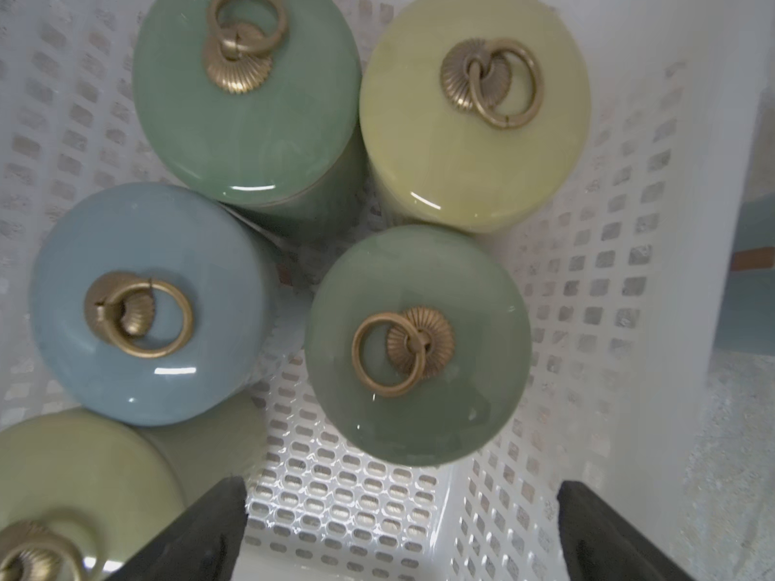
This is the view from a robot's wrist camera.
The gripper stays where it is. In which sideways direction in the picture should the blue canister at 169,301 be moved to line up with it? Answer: Right
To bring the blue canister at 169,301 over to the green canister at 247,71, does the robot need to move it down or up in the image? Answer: Up
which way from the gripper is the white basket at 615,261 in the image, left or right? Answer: Right
